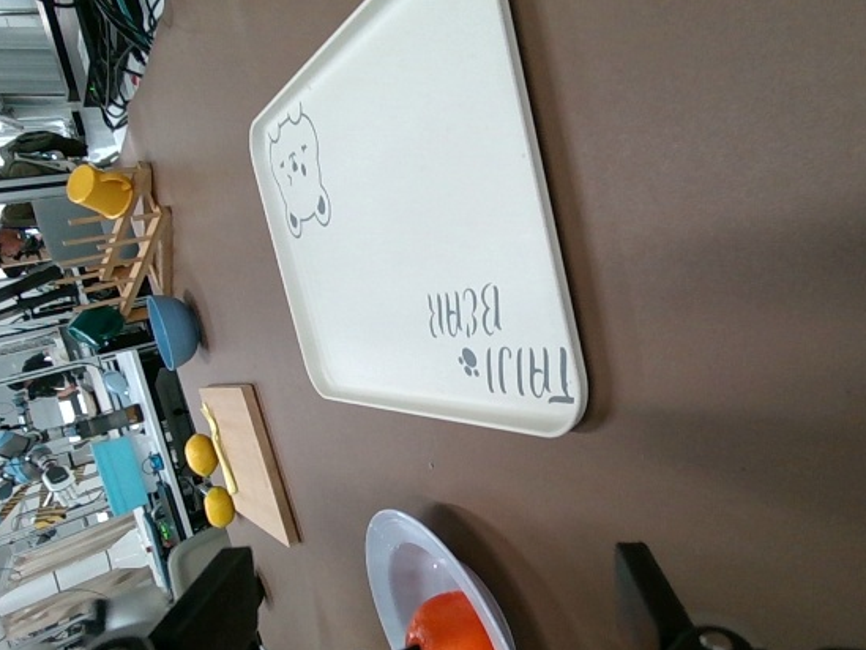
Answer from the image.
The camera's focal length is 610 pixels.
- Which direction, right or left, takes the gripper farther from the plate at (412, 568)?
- right
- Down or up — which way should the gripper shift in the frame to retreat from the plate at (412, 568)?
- up
